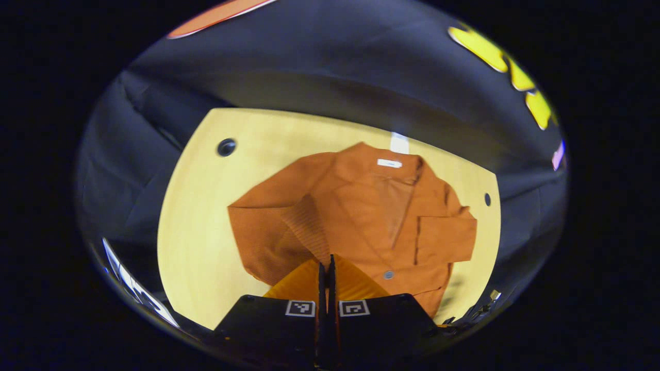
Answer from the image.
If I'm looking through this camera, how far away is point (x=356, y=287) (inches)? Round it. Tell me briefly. About 3 inches.
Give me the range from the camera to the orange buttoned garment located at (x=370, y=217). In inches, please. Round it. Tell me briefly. I'd estimate 12 inches.
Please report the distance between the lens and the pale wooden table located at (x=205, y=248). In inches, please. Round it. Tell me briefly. Somewhere near 10 inches.
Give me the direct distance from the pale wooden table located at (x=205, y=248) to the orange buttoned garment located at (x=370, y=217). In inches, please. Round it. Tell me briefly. Estimated: 14 inches.
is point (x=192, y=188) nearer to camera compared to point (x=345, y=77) No
